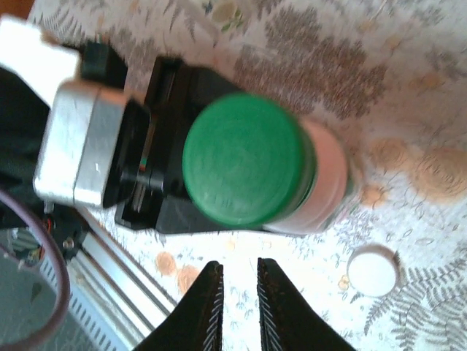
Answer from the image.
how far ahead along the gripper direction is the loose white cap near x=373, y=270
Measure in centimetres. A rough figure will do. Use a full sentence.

Ignoring sideways offset, the loose white cap near x=373, y=270 is ahead of the fingertips along the gripper's pointing direction by 11 centimetres.

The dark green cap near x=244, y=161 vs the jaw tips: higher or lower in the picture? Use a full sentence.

The dark green cap near x=244, y=161 is higher in the picture.

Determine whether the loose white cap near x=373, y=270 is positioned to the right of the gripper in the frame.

Yes

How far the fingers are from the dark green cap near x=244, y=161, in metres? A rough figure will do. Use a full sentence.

The gap from the gripper tips to the dark green cap near x=244, y=161 is around 0.04 metres.

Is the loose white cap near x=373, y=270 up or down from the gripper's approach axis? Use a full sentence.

For pointing at the loose white cap near x=373, y=270, the required vertical shift in the gripper's own frame is down.

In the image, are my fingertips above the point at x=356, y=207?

No.

